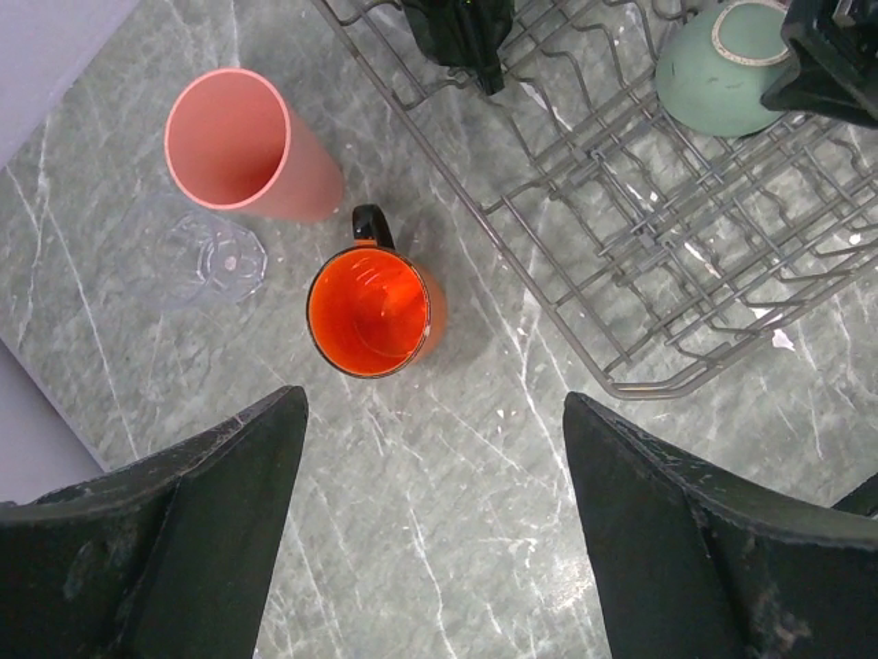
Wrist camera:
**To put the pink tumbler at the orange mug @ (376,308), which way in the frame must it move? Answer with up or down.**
down

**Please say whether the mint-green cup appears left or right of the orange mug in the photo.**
right

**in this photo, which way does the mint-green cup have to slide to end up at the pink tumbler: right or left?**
left

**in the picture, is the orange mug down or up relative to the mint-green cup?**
down

